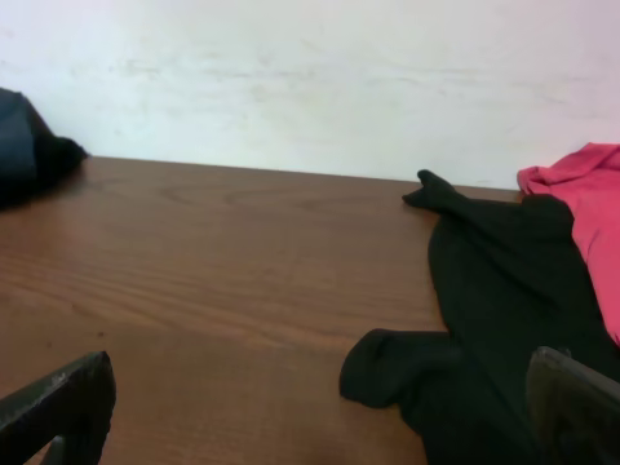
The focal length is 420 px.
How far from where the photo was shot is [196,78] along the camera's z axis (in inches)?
23.72

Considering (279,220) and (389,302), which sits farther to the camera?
(279,220)

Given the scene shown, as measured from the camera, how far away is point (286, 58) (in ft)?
1.845

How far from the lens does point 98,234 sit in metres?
0.486

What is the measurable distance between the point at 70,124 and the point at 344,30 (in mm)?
470

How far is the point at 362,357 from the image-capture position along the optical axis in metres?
0.299

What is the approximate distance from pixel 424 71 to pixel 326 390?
41.8cm

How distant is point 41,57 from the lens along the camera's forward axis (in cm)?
63.9

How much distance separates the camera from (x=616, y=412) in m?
0.067

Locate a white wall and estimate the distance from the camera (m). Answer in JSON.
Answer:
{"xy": [333, 65], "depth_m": 0.552}

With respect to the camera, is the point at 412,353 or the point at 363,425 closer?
the point at 363,425

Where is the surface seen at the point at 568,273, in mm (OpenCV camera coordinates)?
(244, 38, 389)

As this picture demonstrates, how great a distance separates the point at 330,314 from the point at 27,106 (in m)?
0.607

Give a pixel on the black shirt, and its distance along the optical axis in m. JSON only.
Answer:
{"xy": [501, 297], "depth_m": 0.371}

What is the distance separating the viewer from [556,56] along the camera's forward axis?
0.491 meters

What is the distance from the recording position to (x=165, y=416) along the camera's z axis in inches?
11.03

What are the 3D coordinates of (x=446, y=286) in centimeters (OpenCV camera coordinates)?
(12.8, 5.0, 39.0)

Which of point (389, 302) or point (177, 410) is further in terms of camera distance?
point (389, 302)

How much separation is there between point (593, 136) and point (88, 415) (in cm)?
62.0
